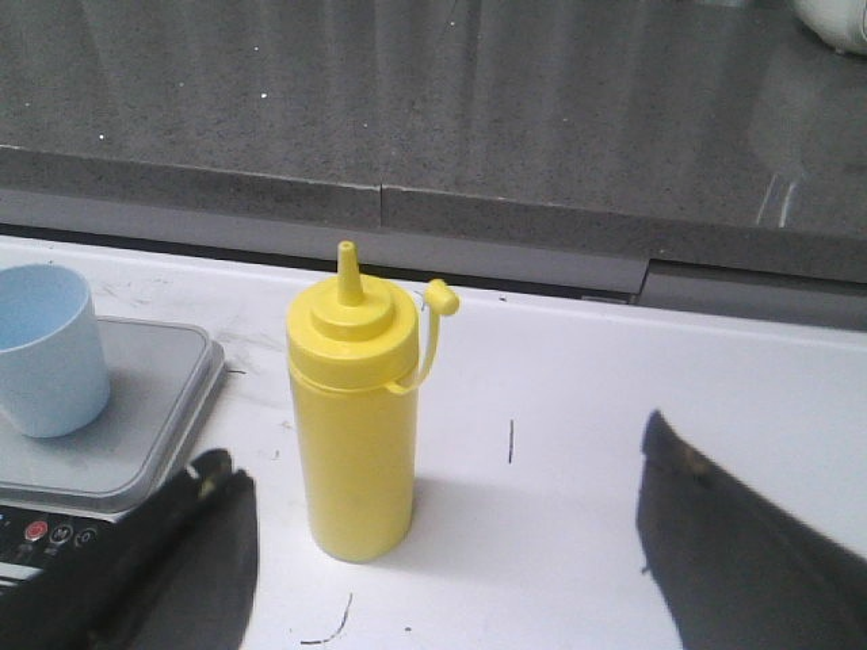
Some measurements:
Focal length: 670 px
(1) If the cup and the bottle at (356, 378) swapped places, on which side of the cup would the bottle at (356, 378) then be in the image, left or right?
Solution: left
(2) Seen from in front of a backlit sign showing this photo, does the bottle at (356, 378) appear to the left or right of the cup?
Solution: right
(3) Which side of the image is free of the scale at (73, 484), left or right?
Solution: right
